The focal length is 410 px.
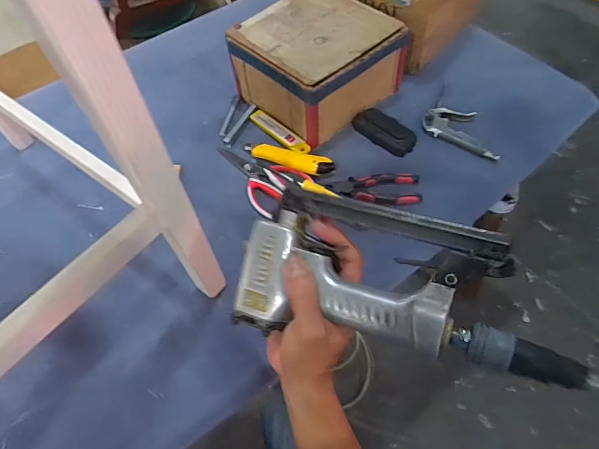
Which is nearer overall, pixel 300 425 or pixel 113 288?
pixel 300 425

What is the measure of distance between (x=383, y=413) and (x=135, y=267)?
0.932m

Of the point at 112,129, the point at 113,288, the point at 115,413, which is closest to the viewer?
the point at 112,129

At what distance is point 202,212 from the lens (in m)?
0.655

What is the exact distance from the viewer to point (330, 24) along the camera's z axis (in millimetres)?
694

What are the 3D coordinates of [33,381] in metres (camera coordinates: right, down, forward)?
(-0.341, 0.202, 0.514)

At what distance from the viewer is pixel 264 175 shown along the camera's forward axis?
66.8cm

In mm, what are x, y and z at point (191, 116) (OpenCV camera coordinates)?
(-205, -205, 779)

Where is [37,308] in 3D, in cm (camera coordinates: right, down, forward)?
(-22.7, 7.3, 34.8)

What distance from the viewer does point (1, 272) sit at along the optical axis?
0.588 metres

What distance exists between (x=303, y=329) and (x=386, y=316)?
0.064m

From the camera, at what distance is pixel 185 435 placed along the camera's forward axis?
1.603 feet

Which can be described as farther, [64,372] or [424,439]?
[424,439]

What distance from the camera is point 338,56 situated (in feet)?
2.115

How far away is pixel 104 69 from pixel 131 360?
1.232 ft

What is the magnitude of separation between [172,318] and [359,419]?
93.6 cm

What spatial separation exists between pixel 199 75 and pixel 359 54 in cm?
34.7

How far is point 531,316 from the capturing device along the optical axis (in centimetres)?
131.9

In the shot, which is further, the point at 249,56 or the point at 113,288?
the point at 249,56

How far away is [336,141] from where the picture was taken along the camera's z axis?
28.30 inches

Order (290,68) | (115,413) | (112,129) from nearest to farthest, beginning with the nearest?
(112,129)
(115,413)
(290,68)

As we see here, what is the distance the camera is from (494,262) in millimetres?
294

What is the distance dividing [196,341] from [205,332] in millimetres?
16
